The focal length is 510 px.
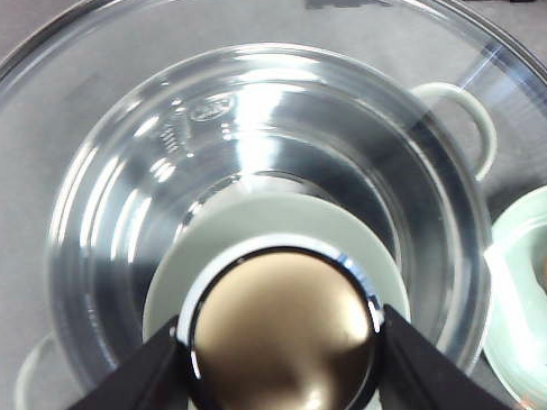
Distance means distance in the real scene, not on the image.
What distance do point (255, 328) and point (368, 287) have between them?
0.026 metres

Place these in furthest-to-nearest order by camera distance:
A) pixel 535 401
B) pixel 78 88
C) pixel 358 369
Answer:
pixel 78 88, pixel 535 401, pixel 358 369

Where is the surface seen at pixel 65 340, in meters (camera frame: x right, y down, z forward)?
(-0.099, 0.065, 0.250)

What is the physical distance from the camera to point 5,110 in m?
0.165

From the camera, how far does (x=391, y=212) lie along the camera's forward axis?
31.5 cm

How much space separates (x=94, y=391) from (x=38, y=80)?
0.116m

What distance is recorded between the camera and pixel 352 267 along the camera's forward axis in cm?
10.9

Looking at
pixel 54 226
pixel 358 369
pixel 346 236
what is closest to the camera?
pixel 358 369

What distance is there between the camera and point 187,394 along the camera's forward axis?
11.5cm

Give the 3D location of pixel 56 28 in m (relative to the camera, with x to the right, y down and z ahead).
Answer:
(-0.067, -0.055, 0.161)

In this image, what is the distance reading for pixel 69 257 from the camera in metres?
0.257

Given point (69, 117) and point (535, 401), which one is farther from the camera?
point (69, 117)

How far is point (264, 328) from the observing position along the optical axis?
0.107 metres

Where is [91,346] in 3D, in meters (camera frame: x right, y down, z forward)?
(-0.090, 0.070, 0.259)

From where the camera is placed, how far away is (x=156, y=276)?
5.22 inches

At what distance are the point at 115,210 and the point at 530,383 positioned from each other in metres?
0.347

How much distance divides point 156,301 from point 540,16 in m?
0.492

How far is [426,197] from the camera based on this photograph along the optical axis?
0.975 feet

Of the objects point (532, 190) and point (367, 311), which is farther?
point (532, 190)

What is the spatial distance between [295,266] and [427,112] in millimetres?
182

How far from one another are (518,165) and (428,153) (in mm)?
205

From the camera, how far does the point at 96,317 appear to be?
26.8 centimetres

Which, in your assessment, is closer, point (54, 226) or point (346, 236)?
point (346, 236)
